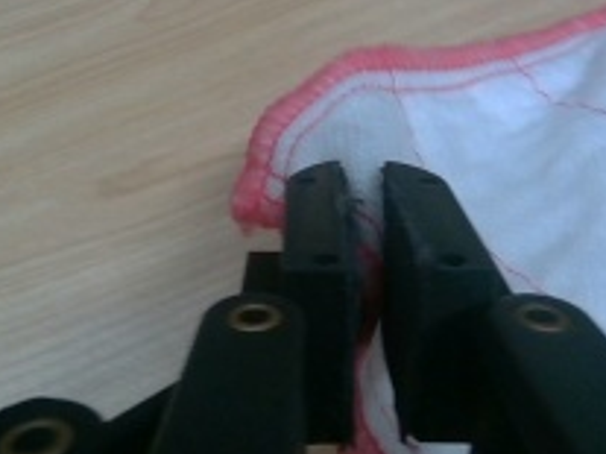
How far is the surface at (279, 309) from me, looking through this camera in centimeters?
Estimated at 7.5 cm.
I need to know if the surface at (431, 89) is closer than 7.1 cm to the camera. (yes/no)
No.
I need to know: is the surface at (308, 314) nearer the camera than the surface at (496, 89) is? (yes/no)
Yes.
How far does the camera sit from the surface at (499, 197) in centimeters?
That's 15.8 cm.
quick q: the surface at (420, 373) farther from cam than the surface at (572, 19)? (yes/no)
No.
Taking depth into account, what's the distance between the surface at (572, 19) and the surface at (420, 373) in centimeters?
Looks like 15.7 cm.
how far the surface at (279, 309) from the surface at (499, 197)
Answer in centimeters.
Somewhere around 9.9 cm.
